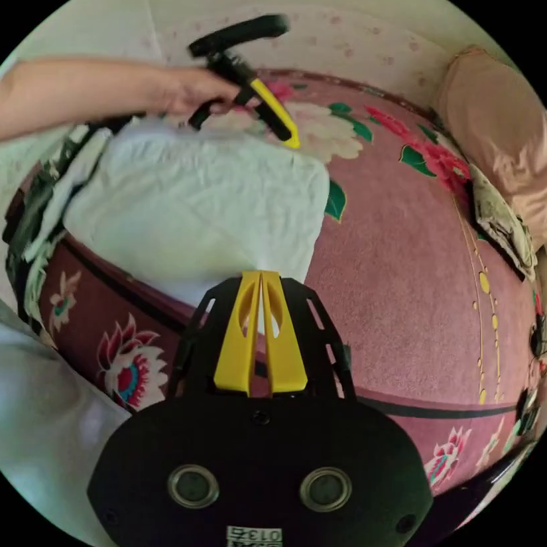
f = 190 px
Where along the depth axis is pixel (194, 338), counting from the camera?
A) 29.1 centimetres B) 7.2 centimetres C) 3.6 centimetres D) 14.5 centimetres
B

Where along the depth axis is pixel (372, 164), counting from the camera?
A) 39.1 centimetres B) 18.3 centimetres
A

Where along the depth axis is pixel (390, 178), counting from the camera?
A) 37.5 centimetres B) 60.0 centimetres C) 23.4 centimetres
A

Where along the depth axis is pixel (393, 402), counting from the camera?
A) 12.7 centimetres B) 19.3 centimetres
B

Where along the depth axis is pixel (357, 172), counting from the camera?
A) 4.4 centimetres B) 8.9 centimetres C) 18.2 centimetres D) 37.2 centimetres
D

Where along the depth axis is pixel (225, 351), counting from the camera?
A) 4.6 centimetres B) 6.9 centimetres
B

